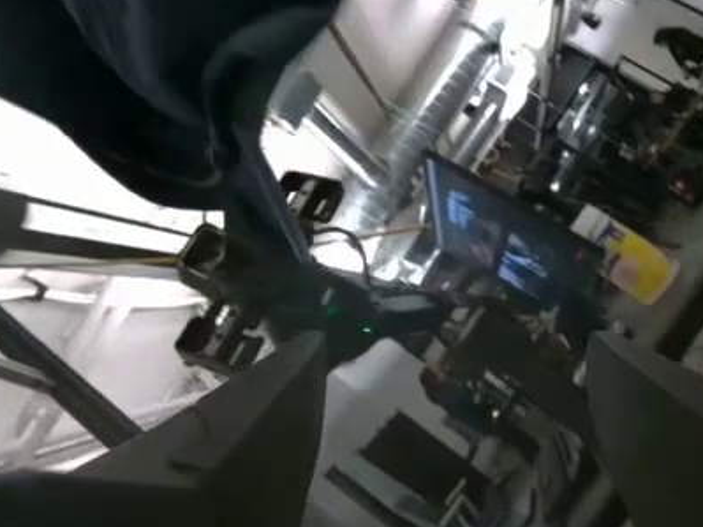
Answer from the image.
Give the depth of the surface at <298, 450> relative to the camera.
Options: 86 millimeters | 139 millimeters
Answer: 86 millimeters
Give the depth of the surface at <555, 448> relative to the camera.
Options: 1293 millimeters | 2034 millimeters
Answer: 1293 millimeters
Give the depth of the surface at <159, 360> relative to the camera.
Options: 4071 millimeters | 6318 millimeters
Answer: 4071 millimeters
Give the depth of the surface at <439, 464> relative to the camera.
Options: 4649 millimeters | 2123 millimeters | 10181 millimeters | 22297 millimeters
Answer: 4649 millimeters
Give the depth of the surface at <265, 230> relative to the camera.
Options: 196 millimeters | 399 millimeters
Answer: 399 millimeters
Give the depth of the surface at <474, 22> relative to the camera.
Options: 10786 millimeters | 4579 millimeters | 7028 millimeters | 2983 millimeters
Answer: 4579 millimeters
